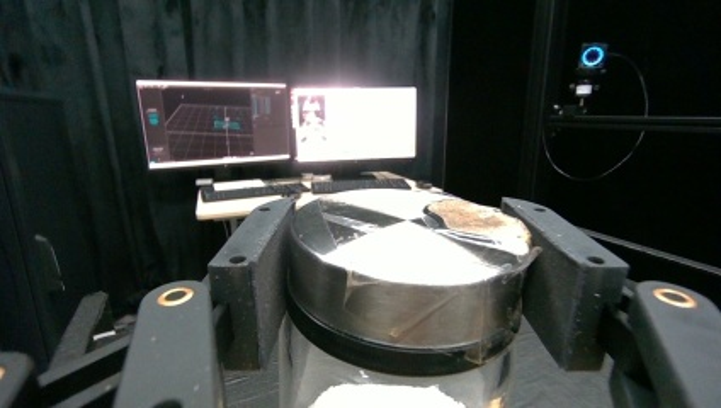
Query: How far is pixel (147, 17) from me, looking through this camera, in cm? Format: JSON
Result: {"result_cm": 179.5}
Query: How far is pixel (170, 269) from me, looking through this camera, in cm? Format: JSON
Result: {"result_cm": 201.3}
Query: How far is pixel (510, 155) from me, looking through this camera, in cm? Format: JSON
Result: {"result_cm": 136.1}
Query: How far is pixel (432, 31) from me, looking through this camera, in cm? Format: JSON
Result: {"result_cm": 231.9}
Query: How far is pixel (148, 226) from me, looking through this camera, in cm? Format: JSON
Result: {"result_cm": 194.9}
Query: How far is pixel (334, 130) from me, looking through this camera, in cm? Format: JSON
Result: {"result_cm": 201.0}
